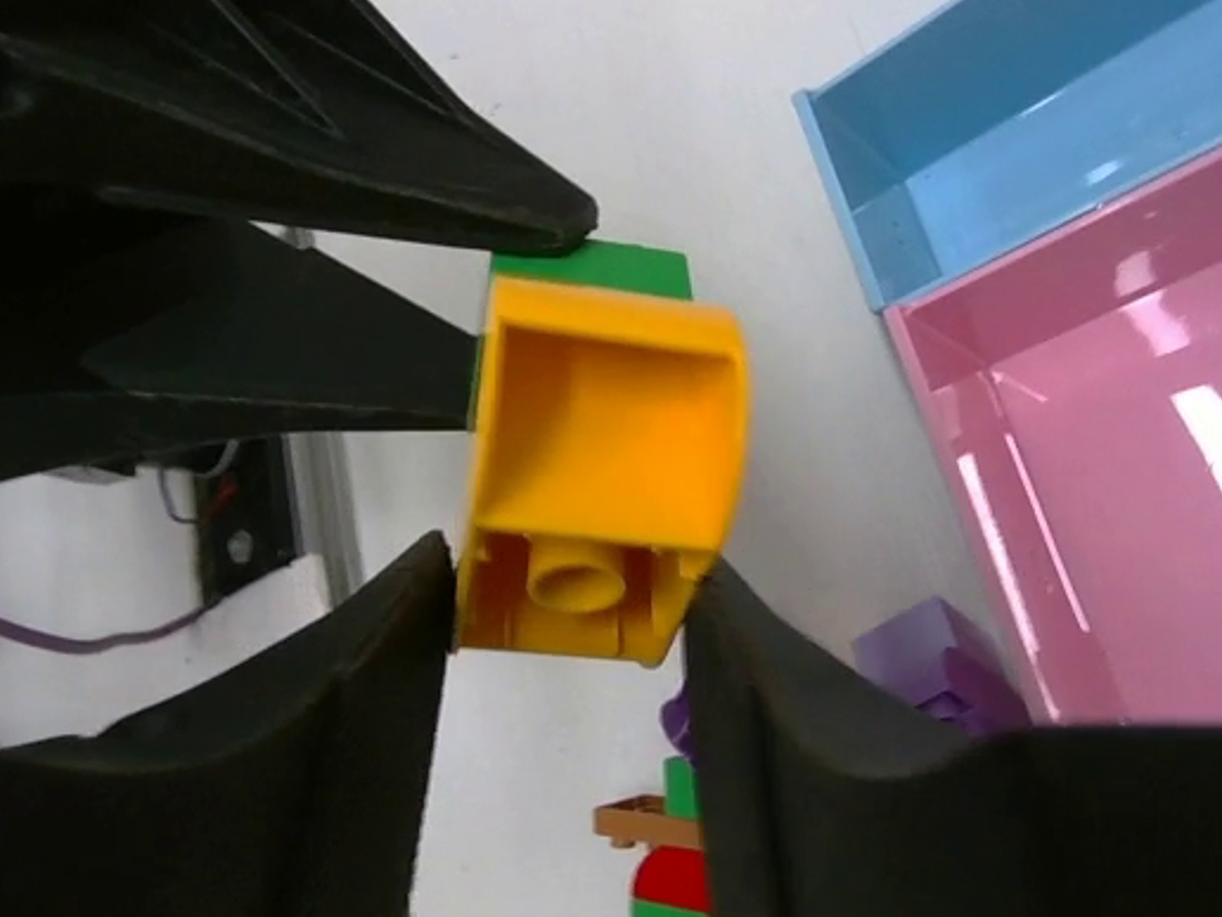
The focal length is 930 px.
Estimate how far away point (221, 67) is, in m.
0.136
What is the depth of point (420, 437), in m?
0.469
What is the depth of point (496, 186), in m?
0.136
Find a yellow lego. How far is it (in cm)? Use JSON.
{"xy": [605, 465], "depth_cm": 11.3}
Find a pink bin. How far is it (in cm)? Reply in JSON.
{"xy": [1178, 512], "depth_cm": 26.0}
